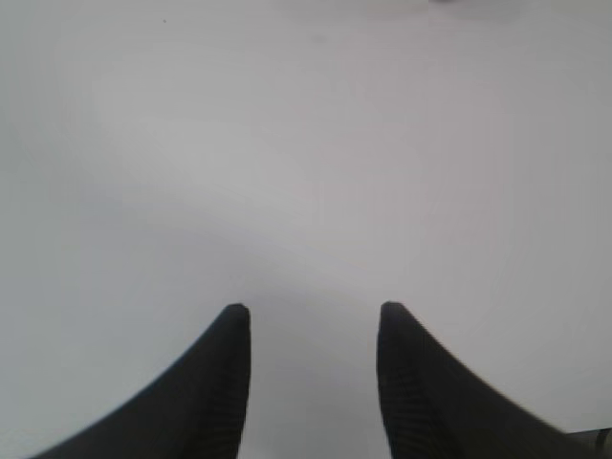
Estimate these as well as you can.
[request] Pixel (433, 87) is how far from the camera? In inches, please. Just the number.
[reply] 11.4
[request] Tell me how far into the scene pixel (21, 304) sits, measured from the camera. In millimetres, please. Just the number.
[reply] 252
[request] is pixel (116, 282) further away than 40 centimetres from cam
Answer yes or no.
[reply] no
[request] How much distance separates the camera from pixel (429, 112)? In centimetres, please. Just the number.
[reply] 28.8
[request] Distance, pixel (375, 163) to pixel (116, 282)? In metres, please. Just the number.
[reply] 0.163
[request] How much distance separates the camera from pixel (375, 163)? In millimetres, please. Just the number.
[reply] 283
